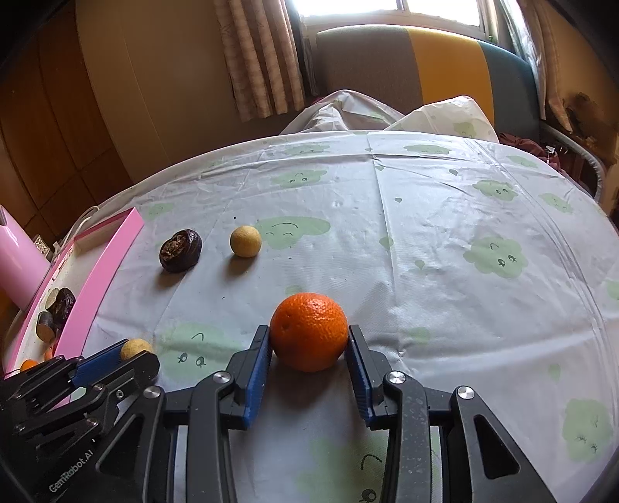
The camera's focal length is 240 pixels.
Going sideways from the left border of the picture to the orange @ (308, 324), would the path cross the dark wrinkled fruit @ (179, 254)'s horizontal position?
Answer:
Yes
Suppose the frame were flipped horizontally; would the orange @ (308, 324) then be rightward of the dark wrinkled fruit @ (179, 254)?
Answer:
No
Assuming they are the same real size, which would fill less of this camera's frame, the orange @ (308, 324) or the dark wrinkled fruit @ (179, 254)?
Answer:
The dark wrinkled fruit
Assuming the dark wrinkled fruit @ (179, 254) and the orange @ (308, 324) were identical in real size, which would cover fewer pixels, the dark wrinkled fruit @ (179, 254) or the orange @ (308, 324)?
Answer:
The dark wrinkled fruit
